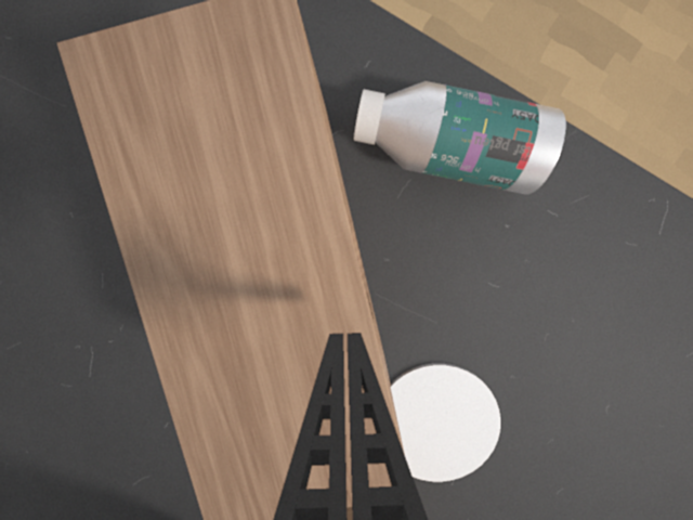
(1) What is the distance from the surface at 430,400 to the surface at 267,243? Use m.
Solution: 0.202 metres
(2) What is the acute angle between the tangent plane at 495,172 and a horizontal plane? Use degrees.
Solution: 52°
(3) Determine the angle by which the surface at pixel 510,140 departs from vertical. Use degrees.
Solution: 82°
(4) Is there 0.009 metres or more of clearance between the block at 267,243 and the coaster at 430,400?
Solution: yes
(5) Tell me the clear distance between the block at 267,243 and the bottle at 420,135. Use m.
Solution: 0.013 metres
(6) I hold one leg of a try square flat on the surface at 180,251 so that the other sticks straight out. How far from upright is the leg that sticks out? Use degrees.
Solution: 0°
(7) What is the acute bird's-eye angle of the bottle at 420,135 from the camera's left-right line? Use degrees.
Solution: 12°
